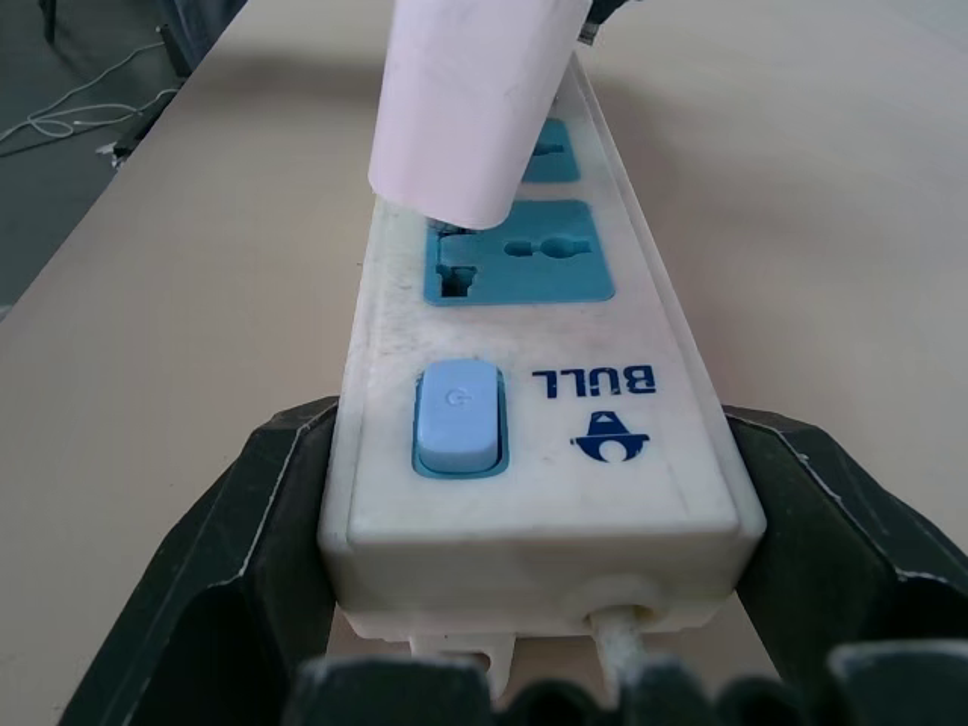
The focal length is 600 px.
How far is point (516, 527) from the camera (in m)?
0.072
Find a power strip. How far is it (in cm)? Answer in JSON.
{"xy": [607, 495], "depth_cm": 7.4}
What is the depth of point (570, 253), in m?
0.114
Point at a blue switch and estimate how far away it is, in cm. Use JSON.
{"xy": [459, 430], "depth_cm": 7.8}
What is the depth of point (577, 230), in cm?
11.5
